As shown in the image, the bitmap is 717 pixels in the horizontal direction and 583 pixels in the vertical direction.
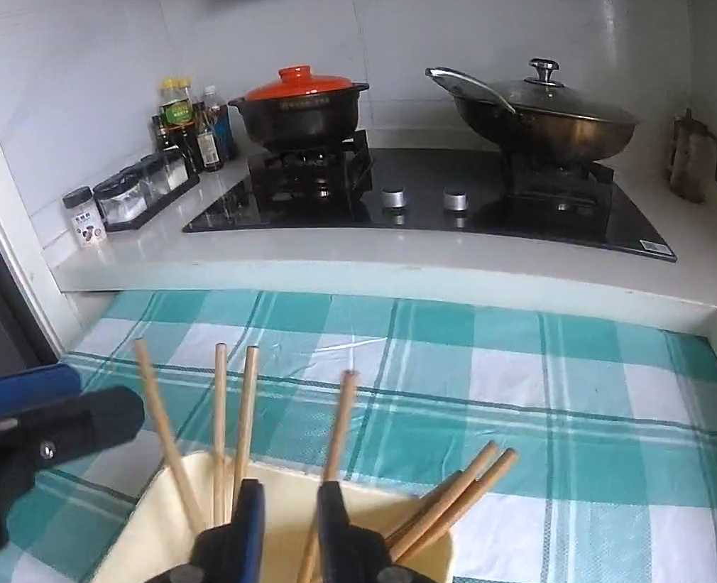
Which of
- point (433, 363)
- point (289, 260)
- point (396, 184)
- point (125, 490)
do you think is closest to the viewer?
point (125, 490)

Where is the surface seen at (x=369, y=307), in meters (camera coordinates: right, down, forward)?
(0.013, 0.019, 0.527)

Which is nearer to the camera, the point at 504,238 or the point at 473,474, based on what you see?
the point at 473,474

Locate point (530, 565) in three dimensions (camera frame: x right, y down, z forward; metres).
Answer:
(0.137, 0.191, 0.258)

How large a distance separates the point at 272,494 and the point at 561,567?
227mm

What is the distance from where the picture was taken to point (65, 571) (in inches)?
9.89

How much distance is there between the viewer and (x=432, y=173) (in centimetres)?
78.6

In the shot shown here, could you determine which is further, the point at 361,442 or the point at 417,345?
the point at 417,345

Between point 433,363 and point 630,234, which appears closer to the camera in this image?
point 433,363

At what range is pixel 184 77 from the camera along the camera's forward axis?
98.8 cm

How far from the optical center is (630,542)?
0.845ft

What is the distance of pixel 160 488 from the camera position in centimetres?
20.0

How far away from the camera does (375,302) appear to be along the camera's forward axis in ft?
1.755

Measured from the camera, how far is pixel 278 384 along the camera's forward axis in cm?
43.7

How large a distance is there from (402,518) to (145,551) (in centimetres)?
13.5

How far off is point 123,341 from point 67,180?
397 millimetres

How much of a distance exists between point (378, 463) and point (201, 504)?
17.7 centimetres

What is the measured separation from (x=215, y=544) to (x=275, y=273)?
491 millimetres

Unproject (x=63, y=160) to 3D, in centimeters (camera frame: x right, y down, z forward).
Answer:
(-53.4, -27.8, 66.4)

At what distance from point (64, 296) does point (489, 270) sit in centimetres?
71.6

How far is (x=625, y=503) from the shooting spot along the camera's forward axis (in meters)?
0.288

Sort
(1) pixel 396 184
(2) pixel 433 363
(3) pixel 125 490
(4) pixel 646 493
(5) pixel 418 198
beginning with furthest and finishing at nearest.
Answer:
1. (1) pixel 396 184
2. (5) pixel 418 198
3. (2) pixel 433 363
4. (3) pixel 125 490
5. (4) pixel 646 493

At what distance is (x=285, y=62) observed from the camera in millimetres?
943
